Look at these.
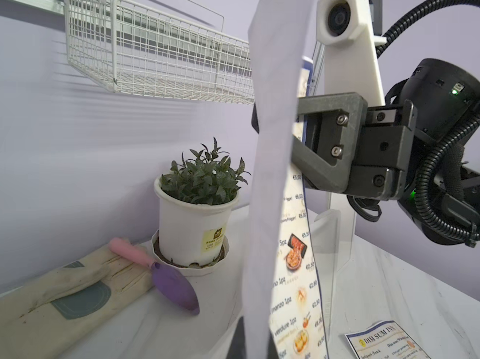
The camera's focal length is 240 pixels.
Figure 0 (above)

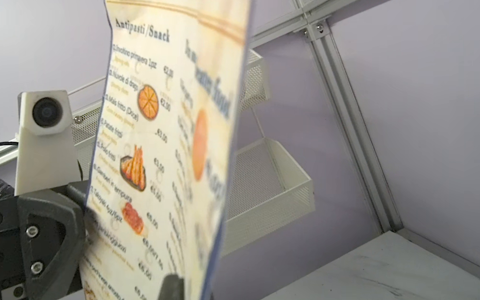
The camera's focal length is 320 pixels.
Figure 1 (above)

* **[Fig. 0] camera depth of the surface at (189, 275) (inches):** 19
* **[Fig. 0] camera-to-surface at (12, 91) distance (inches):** 14
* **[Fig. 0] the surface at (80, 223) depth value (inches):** 18
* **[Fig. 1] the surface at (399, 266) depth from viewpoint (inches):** 22
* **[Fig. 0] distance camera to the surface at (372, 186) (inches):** 6
